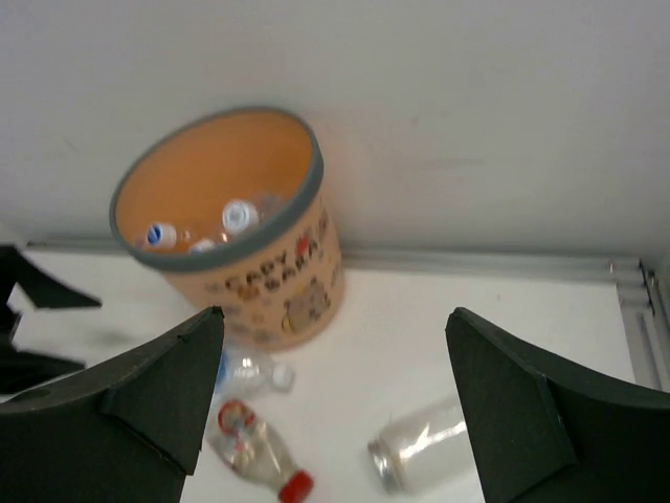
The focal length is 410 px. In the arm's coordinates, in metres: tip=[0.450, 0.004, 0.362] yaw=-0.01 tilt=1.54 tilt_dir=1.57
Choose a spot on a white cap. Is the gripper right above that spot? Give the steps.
White cap: at (241, 214)
Where the gripper would land: (414, 491)
Error right in the image: about -0.118 m
Error up in the image: about 0.197 m
Image right, in the arm's axes = (cos(yaw), sin(yaw)) = (cos(-0.01), sin(-0.01)) = (1.000, -0.010)
Image up, in the arm's axes = (-sin(yaw), cos(yaw)) = (0.010, 1.000)
Move = error right * image right + error up * image up = -0.118 * (1.000, -0.010) + 0.197 * (0.010, 1.000) = (-0.116, 0.198) m
Target = tip + move = (0.450, 0.004) + (-0.116, 0.198) = (0.334, 0.202) m
Length of the move = sqrt((-0.116)^2 + 0.198^2) = 0.229 m
Lined up (within 0.02 m)? 0.229 >= 0.02, so no
